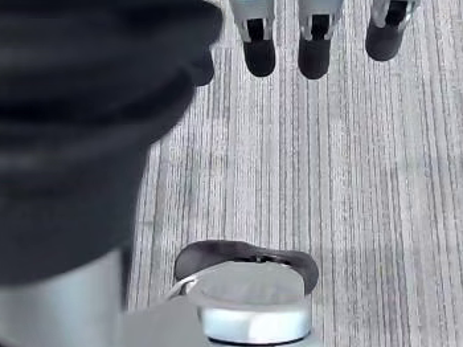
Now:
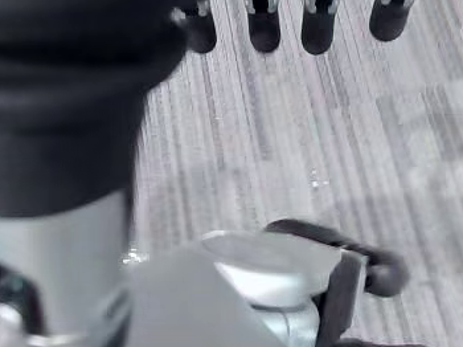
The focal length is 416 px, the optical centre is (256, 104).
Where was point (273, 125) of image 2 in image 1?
hidden
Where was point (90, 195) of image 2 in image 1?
on the gripper
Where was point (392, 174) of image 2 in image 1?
hidden
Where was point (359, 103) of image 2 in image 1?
hidden
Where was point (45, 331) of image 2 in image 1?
on the gripper
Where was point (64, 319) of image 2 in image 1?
on the gripper
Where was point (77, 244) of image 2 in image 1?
on the gripper
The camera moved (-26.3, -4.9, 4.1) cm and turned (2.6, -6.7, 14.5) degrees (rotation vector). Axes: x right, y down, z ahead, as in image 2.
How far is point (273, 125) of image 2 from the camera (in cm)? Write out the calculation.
Same point in image 1: hidden, so can't triangulate
Depth by eye ≈ 60.7 cm
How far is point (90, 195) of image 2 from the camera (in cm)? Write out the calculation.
Same point in image 1: it moves with the camera, so can't triangulate
Depth by eye ≈ 6.3 cm
